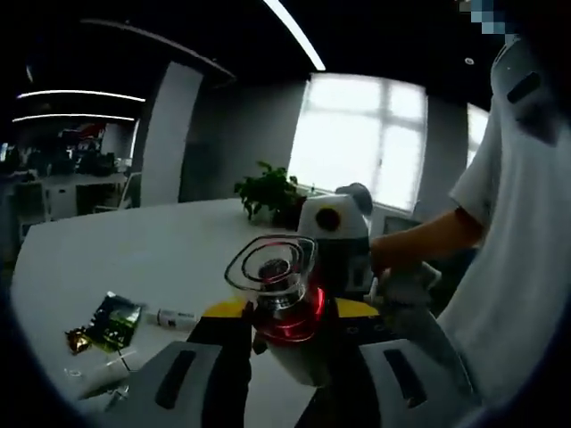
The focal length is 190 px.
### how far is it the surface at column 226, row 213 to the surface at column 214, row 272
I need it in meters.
0.67 m

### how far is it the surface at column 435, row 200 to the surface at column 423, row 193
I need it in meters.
0.20 m

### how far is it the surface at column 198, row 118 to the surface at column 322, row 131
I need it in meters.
2.57 m

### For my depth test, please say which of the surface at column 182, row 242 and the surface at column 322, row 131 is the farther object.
The surface at column 322, row 131

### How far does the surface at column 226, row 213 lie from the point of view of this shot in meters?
1.14 m

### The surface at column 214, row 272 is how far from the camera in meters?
0.51 m

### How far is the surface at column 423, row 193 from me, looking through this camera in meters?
1.88 m

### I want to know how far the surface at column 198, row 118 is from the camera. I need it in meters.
3.17 m

